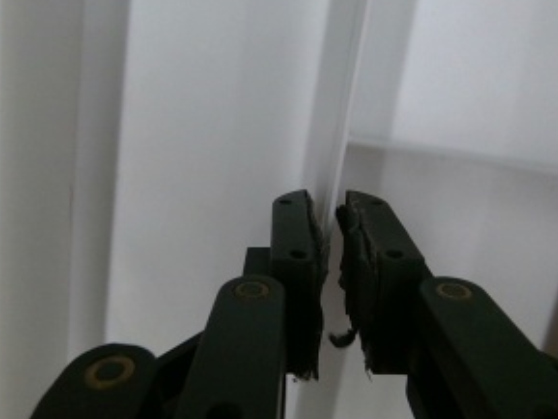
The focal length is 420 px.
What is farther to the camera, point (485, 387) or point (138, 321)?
point (138, 321)

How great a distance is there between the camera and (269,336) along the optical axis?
0.062m

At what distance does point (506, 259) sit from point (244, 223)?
0.353 feet

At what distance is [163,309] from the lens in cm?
19.1

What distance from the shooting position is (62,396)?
54mm

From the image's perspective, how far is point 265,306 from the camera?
0.070m

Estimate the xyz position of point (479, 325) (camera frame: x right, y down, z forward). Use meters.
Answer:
(0.031, 0.018, 0.064)

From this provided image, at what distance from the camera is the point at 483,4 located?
14.9 centimetres

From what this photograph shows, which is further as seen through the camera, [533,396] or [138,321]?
[138,321]

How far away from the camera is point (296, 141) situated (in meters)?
0.167

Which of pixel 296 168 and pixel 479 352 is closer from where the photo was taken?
pixel 479 352

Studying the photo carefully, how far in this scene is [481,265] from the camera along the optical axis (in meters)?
0.167

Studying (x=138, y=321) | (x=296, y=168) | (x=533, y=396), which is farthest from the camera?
(x=138, y=321)

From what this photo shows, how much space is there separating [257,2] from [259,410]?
15.1 cm

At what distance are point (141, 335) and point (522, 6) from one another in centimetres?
20.5

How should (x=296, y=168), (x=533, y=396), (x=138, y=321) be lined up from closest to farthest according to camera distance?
(x=533, y=396) < (x=296, y=168) < (x=138, y=321)

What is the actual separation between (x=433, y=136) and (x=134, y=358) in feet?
0.447

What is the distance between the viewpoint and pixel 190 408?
0.050 meters

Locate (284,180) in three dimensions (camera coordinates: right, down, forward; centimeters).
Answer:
(0.3, -1.2, 17.1)

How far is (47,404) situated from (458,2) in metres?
0.168

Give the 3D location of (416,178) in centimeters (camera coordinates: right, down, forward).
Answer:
(5.4, -1.2, 16.4)

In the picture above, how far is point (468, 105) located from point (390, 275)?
0.106 m

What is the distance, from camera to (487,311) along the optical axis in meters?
0.068
